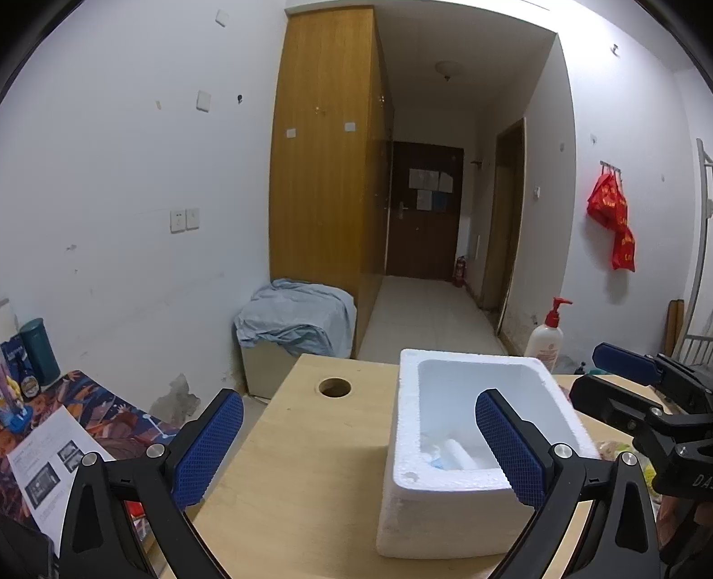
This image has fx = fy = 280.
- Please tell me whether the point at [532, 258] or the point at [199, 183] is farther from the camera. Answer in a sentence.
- Checking the point at [532, 258] against the point at [199, 183], the farther from the camera turns out to be the point at [532, 258].
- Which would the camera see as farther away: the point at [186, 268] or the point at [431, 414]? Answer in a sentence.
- Checking the point at [186, 268] against the point at [431, 414], the farther from the camera turns out to be the point at [186, 268].
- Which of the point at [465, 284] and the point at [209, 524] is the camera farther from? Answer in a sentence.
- Comparing the point at [209, 524] and the point at [465, 284], the more distant object is the point at [465, 284].
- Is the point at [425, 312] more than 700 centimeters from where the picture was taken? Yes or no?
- no
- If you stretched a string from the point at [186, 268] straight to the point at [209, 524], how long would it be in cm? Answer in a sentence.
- The straight-line distance between the point at [186, 268] and the point at [209, 524] is 100.7 centimeters.
